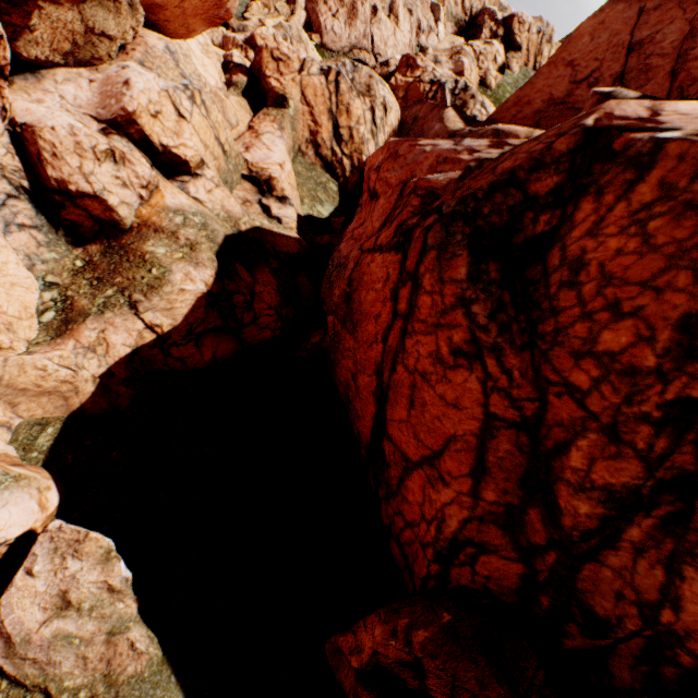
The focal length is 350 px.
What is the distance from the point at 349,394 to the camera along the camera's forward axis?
44.8 ft

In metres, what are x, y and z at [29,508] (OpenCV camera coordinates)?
(-7.73, 3.87, 8.45)

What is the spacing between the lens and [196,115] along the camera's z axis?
1580 centimetres

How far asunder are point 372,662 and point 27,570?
7568 millimetres

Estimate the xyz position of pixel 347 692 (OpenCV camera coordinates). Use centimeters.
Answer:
(-4, 780, 794)

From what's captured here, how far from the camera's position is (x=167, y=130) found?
1453 centimetres

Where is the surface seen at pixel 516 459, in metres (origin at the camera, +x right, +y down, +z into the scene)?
(3.56, 2.35, 7.42)

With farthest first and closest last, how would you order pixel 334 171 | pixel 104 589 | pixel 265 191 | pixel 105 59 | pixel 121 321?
pixel 334 171 > pixel 265 191 > pixel 105 59 > pixel 121 321 > pixel 104 589

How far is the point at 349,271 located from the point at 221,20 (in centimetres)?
1617

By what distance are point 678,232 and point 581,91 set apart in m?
28.9

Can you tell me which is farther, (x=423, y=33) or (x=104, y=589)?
(x=423, y=33)

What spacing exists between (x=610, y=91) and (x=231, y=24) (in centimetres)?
3141

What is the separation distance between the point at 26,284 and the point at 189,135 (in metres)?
8.79

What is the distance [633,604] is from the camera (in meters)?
6.83

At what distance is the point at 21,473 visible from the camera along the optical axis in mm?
8547

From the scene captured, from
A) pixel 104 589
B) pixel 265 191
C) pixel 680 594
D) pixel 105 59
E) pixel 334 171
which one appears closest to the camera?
pixel 680 594

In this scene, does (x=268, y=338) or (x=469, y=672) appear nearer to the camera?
(x=469, y=672)

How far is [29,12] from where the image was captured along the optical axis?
11.8m

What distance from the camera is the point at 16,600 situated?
7.14 meters

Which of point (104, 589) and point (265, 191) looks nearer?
point (104, 589)

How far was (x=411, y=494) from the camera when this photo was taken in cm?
946

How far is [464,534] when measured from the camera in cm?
826

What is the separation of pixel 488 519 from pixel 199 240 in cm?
1388
